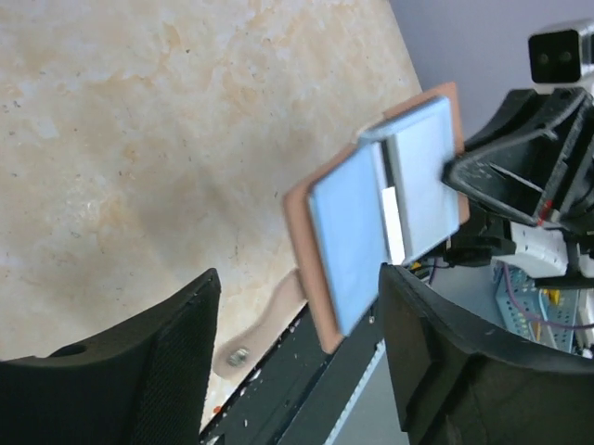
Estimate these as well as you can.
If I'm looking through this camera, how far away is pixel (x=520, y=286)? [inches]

~29.8 in

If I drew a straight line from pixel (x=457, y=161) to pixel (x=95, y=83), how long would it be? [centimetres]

~25.6 cm

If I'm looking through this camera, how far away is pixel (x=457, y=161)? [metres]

~0.255 m

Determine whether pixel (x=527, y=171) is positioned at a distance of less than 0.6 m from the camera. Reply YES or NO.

YES

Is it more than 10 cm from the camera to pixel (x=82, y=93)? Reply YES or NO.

YES

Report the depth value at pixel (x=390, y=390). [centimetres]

~49.2 cm

